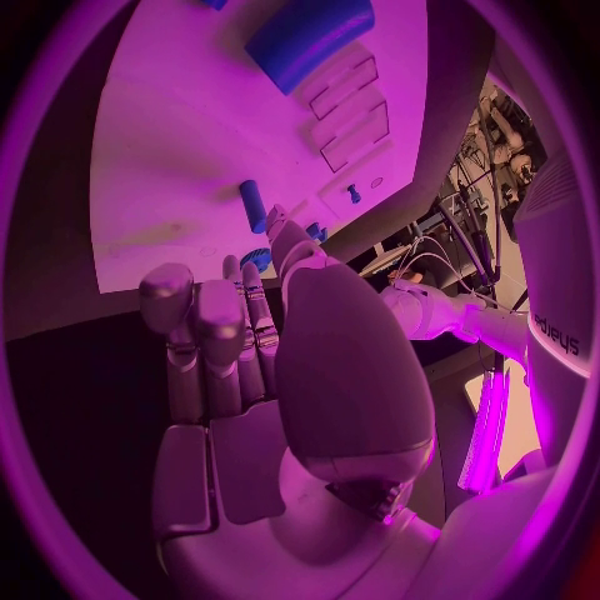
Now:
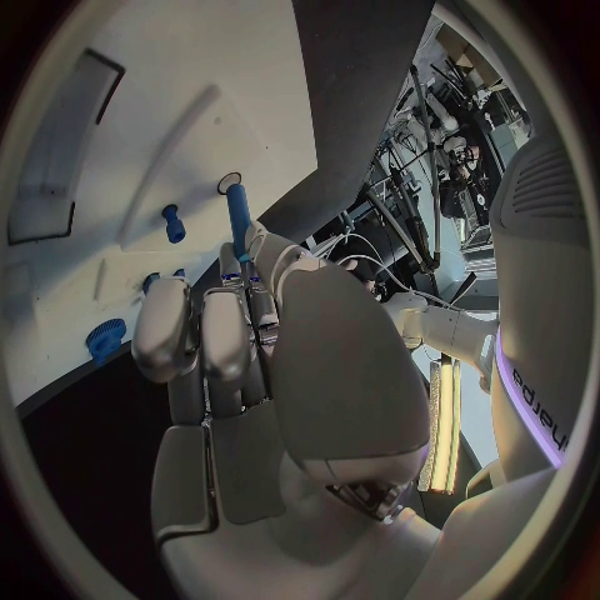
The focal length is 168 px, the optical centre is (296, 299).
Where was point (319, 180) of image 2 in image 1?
[408, 190]
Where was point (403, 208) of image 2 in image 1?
[470, 224]
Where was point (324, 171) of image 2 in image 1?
[414, 182]
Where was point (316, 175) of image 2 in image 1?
[409, 186]
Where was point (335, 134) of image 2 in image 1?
[425, 162]
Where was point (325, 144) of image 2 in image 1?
[419, 167]
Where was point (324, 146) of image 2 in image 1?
[418, 169]
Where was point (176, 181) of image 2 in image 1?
[361, 173]
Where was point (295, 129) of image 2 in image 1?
[409, 159]
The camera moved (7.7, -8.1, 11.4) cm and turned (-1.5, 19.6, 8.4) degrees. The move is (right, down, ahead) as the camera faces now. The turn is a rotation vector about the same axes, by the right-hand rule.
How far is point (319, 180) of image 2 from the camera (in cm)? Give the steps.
Same point in image 1: (408, 190)
Lens distortion: too large to triangulate
Depth ≈ 24.9 cm
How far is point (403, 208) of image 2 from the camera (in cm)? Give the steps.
Same point in image 1: (470, 224)
Lens distortion: too large to triangulate
Depth ≈ 59.9 cm
